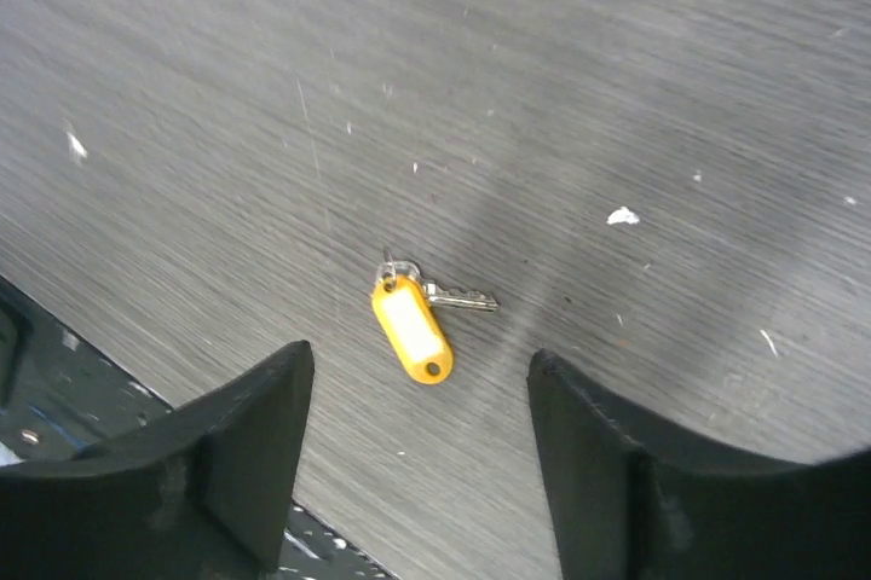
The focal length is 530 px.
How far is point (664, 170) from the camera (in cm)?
18.2
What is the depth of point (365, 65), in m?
0.215
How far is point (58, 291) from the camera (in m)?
0.300
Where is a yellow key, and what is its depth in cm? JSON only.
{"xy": [402, 307], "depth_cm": 21.8}
